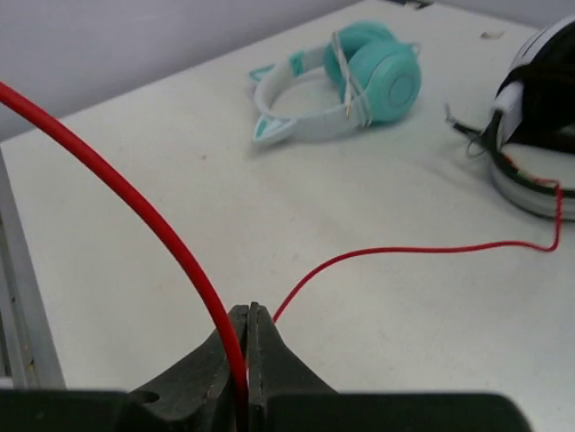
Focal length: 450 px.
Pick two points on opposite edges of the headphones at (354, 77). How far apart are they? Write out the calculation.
Physical size ≈ 18.2 cm
Opposite edges: (256, 102), (417, 61)
Apparent size = √((417 - 256)² + (102 - 61)²) = 166 px
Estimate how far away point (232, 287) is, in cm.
36.4
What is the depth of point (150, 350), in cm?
33.4
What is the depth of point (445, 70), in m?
0.561
